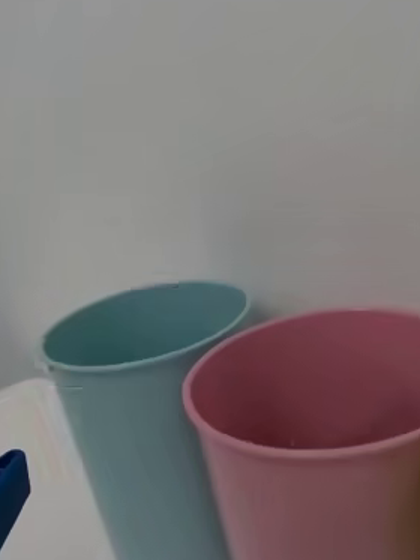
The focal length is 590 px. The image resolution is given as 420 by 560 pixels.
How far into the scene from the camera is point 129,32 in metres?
0.512

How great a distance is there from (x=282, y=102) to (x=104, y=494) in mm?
316

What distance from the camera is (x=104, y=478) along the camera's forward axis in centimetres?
43.3

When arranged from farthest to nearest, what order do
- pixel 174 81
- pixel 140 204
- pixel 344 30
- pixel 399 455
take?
pixel 140 204, pixel 174 81, pixel 344 30, pixel 399 455

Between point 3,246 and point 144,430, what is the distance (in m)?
0.574

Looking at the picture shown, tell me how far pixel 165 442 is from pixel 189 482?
3.7 cm

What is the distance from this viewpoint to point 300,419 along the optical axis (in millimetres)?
412

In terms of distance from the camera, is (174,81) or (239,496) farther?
(174,81)

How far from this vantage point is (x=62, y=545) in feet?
1.819

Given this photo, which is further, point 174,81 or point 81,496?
point 81,496

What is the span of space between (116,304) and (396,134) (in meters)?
0.278

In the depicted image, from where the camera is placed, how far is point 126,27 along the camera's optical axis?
0.514 metres

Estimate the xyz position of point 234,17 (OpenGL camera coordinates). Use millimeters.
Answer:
(18, 188, -425)

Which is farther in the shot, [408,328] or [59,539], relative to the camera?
[59,539]

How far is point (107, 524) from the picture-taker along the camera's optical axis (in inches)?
18.25

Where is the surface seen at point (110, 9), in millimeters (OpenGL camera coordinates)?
(-86, 234, -521)

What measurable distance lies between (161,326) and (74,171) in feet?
0.769

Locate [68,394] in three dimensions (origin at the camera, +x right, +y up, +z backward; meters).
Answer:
(-0.098, -0.079, -0.412)

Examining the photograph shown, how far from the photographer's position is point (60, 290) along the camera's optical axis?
794 mm

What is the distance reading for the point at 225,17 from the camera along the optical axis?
431 millimetres

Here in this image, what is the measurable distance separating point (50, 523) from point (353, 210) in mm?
431

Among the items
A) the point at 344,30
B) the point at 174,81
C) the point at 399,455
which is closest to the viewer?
the point at 399,455

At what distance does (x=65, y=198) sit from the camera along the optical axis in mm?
700
